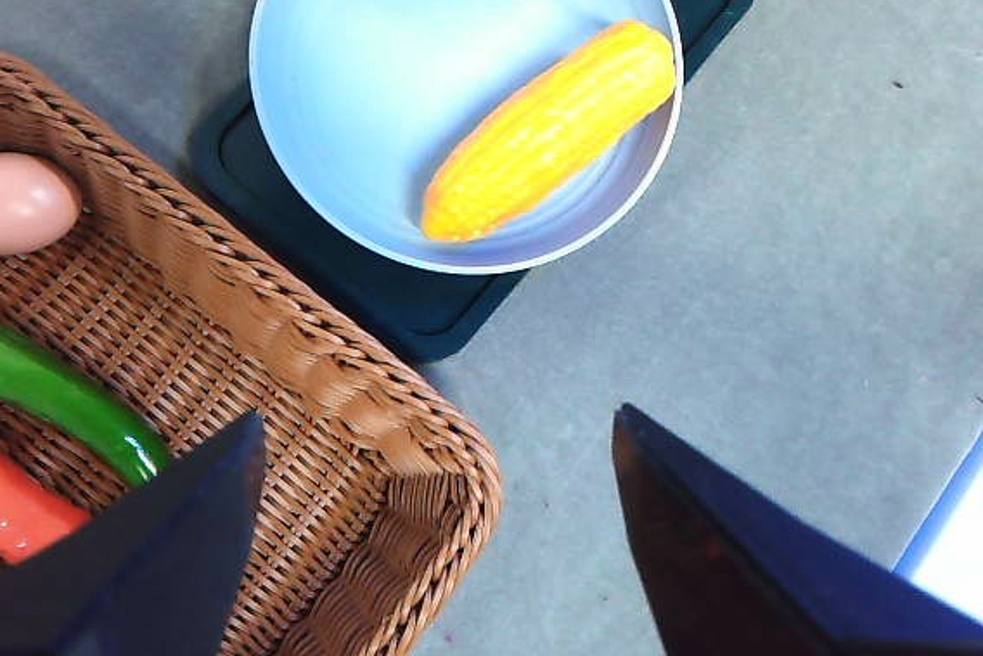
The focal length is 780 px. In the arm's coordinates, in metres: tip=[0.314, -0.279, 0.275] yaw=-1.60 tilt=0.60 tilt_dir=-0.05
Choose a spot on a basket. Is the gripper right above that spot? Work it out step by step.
Basket: at (158, 300)
Going straight down, the gripper lands at: (442, 434)
Gap right in the picture ≈ -0.128 m
Gap up in the picture ≈ 0.061 m
Picture right, in the arm's axes = (cos(yaw), sin(yaw)) = (cos(-1.60), sin(-1.60)) = (-0.029, -1.000)
Picture up, in the arm's axes = (-sin(yaw), cos(yaw)) = (1.000, -0.029)
Move = gap right * picture right + gap up * picture up = -0.128 * (-0.029, -1.000) + 0.061 * (1.000, -0.029) = (0.065, 0.126) m
Goal = tip + move = (0.314, -0.279) + (0.065, 0.126) = (0.379, -0.153) m
Length of the move = sqrt(0.065^2 + 0.126^2) = 0.142 m
Lined up (within 0.02 m)? 0.142 >= 0.02, so no
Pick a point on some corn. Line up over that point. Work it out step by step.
Corn: at (577, 109)
Going straight down, the gripper lands at: (442, 434)
Gap right in the picture ≈ 0.061 m
Gap up in the picture ≈ 0.139 m
Picture right, in the arm's axes = (cos(yaw), sin(yaw)) = (cos(-1.60), sin(-1.60)) = (-0.029, -1.000)
Picture up, in the arm's axes = (-sin(yaw), cos(yaw)) = (1.000, -0.029)
Move = gap right * picture right + gap up * picture up = 0.061 * (-0.029, -1.000) + 0.139 * (1.000, -0.029) = (0.137, -0.065) m
Goal = tip + move = (0.314, -0.279) + (0.137, -0.065) = (0.451, -0.344) m
Length of the move = sqrt(0.137^2 + (-0.065)^2) = 0.152 m
Already lined up (within 0.02 m)? 0.152 >= 0.02, so no
